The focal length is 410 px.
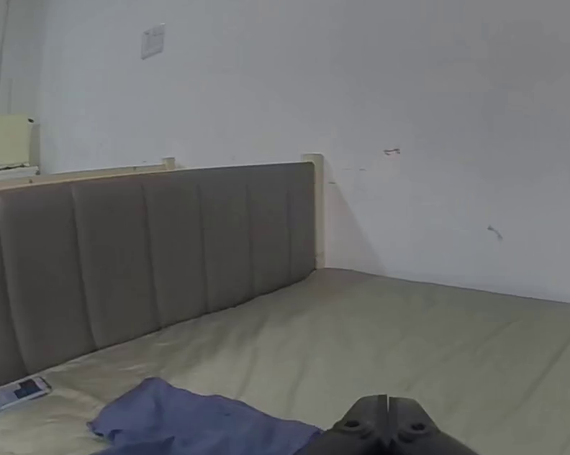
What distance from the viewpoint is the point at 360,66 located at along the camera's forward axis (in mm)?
1247

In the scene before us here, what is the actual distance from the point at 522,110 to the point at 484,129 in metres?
0.120

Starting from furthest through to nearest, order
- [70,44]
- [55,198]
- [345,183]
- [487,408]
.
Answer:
[70,44], [345,183], [55,198], [487,408]

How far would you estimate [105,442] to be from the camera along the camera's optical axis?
0.519 meters

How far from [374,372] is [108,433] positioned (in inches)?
17.77

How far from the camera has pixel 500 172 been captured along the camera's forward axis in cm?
100.2

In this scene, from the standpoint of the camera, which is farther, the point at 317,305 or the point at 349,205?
the point at 349,205

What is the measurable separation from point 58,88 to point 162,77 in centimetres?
177.8

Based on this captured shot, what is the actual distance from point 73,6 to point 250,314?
318.8cm

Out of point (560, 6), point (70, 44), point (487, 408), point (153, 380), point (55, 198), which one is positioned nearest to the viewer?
point (487, 408)

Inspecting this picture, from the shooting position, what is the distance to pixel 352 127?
1301 millimetres

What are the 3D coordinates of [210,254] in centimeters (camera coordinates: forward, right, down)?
(103.8, -19.0, 6.6)

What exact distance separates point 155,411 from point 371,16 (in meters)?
1.225

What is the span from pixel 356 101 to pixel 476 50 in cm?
42.0

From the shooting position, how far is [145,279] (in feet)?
2.956

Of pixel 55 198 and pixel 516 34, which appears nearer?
pixel 55 198

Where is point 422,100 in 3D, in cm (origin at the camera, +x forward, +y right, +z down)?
(112.4, 39.5, -37.9)

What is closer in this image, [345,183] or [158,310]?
[158,310]

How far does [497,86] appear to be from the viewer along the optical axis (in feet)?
3.177

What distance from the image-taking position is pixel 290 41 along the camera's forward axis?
1419mm

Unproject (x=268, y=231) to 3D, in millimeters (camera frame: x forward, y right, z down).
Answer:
(1197, -48, 12)

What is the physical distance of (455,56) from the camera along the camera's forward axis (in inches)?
40.64

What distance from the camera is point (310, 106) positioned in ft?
4.587
